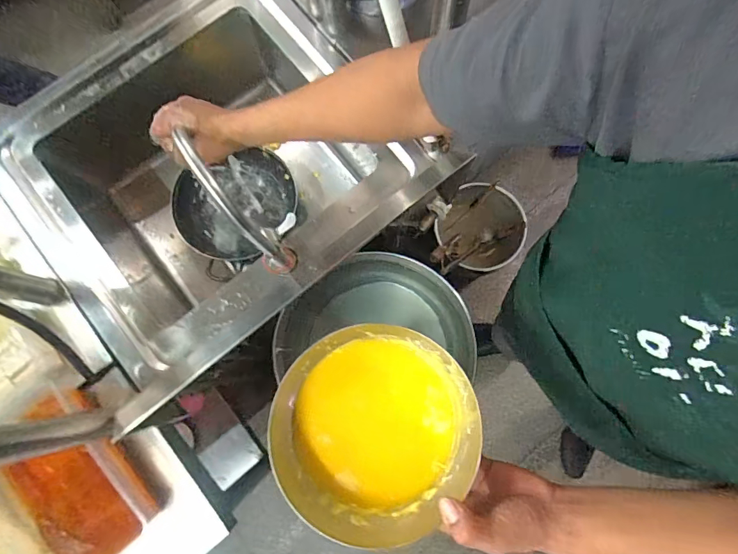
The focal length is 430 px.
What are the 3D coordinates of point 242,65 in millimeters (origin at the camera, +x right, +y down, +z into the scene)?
(-273, -456, 939)

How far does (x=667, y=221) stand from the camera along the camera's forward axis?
0.24 metres

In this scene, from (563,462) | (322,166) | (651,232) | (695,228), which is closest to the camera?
(695,228)

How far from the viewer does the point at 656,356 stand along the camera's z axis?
1.033ft

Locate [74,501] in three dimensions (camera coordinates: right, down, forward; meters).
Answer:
(-0.409, 0.312, 0.615)

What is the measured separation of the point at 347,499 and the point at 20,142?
805 millimetres

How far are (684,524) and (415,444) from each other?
0.788ft

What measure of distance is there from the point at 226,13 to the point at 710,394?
92.1cm

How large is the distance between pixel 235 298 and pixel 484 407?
1000 millimetres

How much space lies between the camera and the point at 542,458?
1370 mm

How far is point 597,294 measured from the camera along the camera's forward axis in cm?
36.5

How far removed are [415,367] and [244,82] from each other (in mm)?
835

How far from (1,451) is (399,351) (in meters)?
0.40

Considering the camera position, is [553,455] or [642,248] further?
[553,455]

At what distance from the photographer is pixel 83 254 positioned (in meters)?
0.75

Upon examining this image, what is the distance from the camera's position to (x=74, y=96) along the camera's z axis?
2.525ft

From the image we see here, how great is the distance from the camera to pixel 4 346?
64.8cm

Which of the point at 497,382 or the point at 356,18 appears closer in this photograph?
the point at 356,18

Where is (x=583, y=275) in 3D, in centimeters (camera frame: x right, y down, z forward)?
(19.6, -0.2, 38.5)

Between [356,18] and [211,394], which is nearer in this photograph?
[356,18]

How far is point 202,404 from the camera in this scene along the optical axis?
3.347 ft

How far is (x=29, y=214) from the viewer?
29.61 inches

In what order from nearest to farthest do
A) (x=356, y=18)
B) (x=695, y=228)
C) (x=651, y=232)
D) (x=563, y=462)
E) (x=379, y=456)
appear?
(x=695, y=228) < (x=651, y=232) < (x=379, y=456) < (x=356, y=18) < (x=563, y=462)
